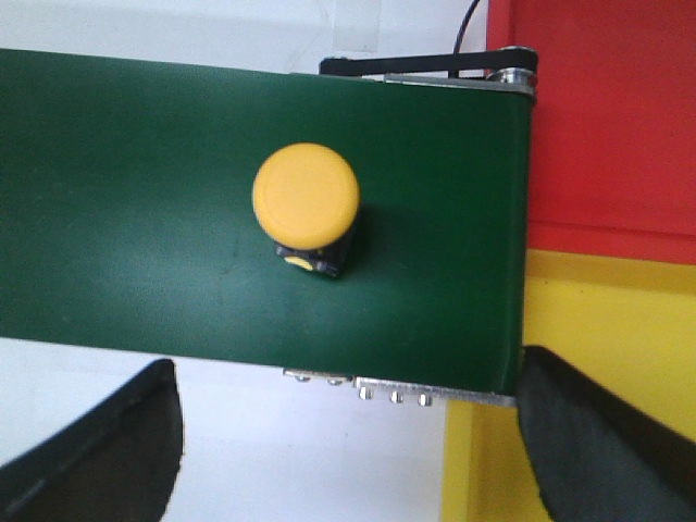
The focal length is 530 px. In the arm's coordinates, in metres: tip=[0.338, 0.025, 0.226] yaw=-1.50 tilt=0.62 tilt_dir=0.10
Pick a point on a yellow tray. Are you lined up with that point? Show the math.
Yellow tray: pixel (608, 326)
Going straight down, the gripper lands at: (365, 394)
Error right in the image ≈ 0.143 m
Error up in the image ≈ 0.036 m
Image right, in the arm's axes = (cos(yaw), sin(yaw)) = (cos(-1.50), sin(-1.50)) = (0.071, -0.997)
Image up, in the arm's axes = (-sin(yaw), cos(yaw)) = (0.997, 0.071)
Move = error right * image right + error up * image up = 0.143 * (0.071, -0.997) + 0.036 * (0.997, 0.071) = (0.046, -0.140) m
Goal = tip + move = (0.338, 0.025) + (0.046, -0.140) = (0.384, -0.115) m
Length of the move = sqrt(0.046^2 + (-0.140)^2) = 0.147 m
Lined up (within 0.02 m)? 0.147 >= 0.02, so no
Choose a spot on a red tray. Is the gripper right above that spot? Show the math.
Red tray: pixel (608, 120)
Going straight down, the gripper lands at: (365, 394)
Error right in the image ≈ 0.160 m
Error up in the image ≈ 0.166 m
Image right, in the arm's axes = (cos(yaw), sin(yaw)) = (cos(-1.50), sin(-1.50)) = (0.071, -0.997)
Image up, in the arm's axes = (-sin(yaw), cos(yaw)) = (0.997, 0.071)
Move = error right * image right + error up * image up = 0.160 * (0.071, -0.997) + 0.166 * (0.997, 0.071) = (0.177, -0.148) m
Goal = tip + move = (0.338, 0.025) + (0.177, -0.148) = (0.515, -0.123) m
Length of the move = sqrt(0.177^2 + (-0.148)^2) = 0.231 m
Lined up (within 0.02 m)? 0.231 >= 0.02, so no
